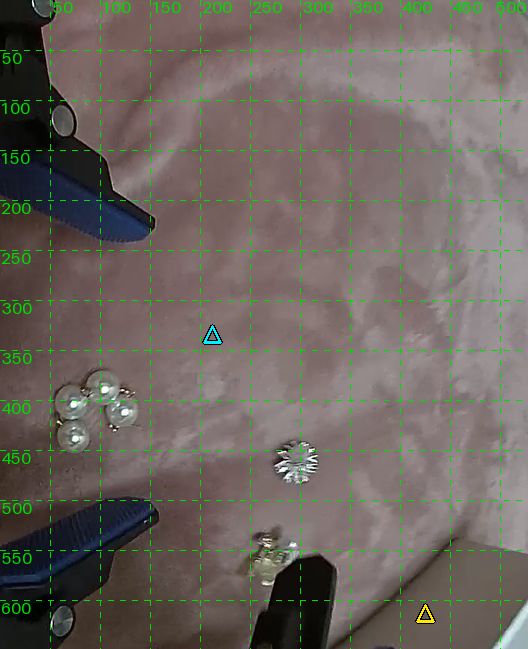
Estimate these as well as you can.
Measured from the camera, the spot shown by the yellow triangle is nine inches away.
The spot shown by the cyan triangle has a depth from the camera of seven inches.
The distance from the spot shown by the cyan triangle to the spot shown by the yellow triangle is nine inches.
